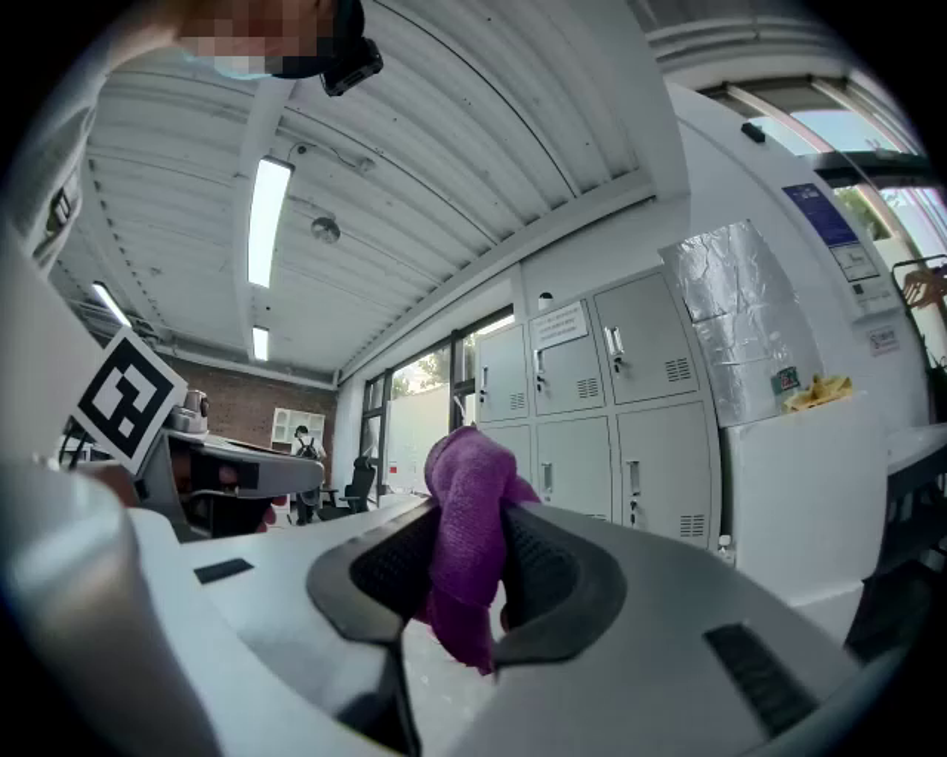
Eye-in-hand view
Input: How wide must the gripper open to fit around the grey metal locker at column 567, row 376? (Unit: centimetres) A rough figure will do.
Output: around 25 cm
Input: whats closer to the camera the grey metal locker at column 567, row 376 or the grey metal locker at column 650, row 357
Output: the grey metal locker at column 650, row 357
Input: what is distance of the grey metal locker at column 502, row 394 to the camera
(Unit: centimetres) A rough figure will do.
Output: around 97 cm
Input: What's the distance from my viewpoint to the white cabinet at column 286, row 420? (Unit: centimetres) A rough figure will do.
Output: around 347 cm
